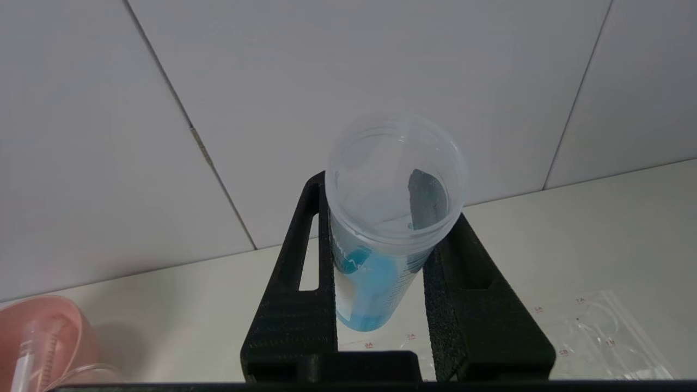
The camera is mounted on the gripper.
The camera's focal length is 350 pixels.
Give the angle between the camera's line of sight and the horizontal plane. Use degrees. 45
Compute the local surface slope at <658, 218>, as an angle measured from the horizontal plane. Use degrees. 0
